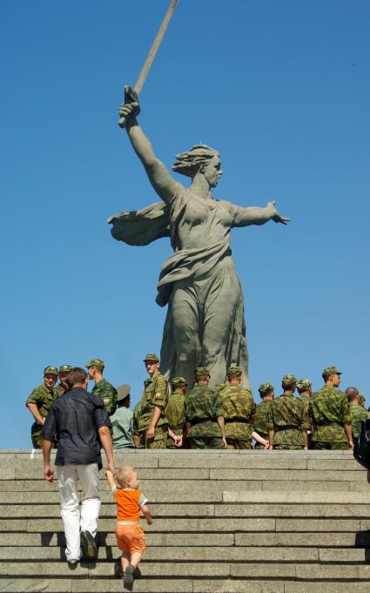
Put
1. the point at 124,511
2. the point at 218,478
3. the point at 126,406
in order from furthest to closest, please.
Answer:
the point at 126,406 → the point at 218,478 → the point at 124,511

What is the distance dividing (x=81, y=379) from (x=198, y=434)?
13.2ft

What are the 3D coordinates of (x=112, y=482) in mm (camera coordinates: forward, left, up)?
(11477, 658, -1697)

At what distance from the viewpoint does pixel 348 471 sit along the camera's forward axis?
14414 mm

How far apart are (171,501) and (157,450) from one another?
2.16 meters

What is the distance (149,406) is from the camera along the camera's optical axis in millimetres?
16359

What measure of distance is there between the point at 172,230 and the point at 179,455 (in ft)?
20.1

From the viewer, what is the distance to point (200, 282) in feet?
64.9

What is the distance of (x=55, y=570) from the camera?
11.6 m

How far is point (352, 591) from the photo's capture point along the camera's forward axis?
11250mm

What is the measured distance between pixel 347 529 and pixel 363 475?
2.03 meters

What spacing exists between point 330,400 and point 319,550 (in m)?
4.26

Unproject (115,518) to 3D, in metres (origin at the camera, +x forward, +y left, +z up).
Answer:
(12.67, 0.70, -2.23)

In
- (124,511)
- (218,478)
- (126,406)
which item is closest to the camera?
(124,511)

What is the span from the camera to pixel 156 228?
20.7 meters

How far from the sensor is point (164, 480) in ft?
46.0

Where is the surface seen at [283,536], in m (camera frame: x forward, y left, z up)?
(12.13, -0.95, -2.31)

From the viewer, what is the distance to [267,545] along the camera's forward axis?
477 inches

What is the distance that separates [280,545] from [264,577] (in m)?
0.58

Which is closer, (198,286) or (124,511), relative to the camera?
(124,511)

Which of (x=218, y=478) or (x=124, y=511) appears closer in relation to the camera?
(x=124, y=511)

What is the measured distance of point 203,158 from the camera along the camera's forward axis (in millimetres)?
20562

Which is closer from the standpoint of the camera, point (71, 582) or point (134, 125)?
point (71, 582)
